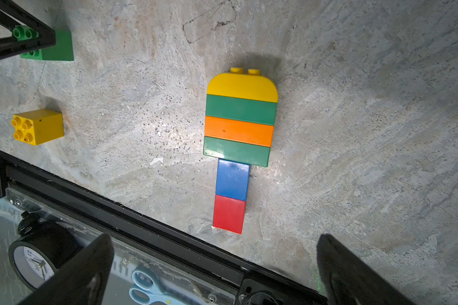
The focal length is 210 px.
For alignment with the yellow square brick located at [40, 126], the direction of travel is left.
In the gripper's forward direction, the gap from the tips to the yellow square brick located at [40, 126] measures 167 mm.
